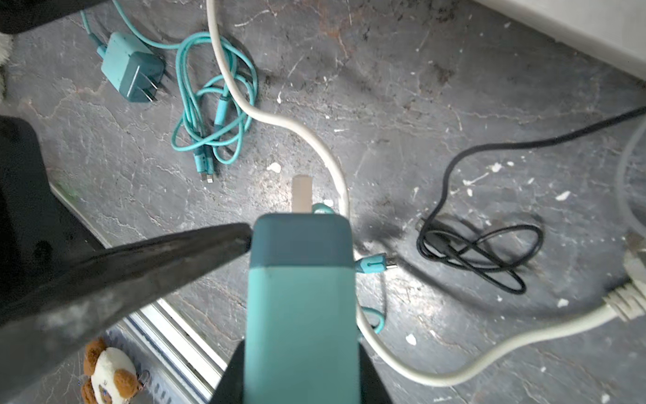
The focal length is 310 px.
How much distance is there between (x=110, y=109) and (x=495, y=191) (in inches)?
14.00

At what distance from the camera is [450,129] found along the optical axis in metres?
0.199

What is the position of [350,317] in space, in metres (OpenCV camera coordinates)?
(0.006, 0.026, 0.080)

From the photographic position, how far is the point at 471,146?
0.197m

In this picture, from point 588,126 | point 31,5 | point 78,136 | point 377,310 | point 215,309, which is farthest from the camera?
point 78,136

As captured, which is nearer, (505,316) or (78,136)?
(505,316)

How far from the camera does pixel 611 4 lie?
0.134 meters

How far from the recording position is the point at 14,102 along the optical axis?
0.370 metres

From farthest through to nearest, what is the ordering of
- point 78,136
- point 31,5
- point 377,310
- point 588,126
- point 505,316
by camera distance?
point 78,136, point 377,310, point 505,316, point 588,126, point 31,5

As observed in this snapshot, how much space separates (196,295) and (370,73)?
26.1cm

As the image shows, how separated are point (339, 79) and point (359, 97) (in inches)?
0.74

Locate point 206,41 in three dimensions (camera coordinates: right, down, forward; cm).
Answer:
(-9.5, -12.2, 24.1)

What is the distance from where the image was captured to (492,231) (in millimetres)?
205

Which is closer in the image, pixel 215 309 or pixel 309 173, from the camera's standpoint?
pixel 309 173

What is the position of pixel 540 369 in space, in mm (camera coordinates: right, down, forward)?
(138, 98, 215)

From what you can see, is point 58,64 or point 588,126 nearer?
point 588,126

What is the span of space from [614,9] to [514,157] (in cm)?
7.7

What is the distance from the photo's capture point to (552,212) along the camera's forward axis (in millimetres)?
191

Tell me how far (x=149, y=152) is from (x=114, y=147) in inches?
2.09

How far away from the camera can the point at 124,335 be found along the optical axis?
37.9cm

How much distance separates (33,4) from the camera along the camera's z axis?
90mm

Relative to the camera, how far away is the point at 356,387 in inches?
3.01

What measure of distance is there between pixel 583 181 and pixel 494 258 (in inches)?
2.46
